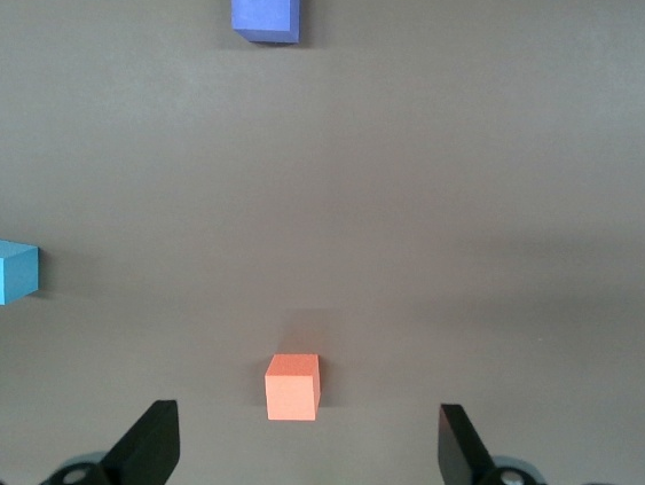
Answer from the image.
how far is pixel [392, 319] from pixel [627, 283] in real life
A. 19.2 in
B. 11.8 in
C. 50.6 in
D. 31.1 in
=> B
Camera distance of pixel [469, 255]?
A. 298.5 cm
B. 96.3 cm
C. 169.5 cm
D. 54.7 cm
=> D
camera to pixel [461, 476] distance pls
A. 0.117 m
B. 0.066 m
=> A
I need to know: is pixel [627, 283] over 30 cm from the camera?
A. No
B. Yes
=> B
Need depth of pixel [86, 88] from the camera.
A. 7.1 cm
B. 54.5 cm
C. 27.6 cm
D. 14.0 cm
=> B
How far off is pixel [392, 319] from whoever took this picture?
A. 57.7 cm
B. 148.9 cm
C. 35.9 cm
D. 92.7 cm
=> A
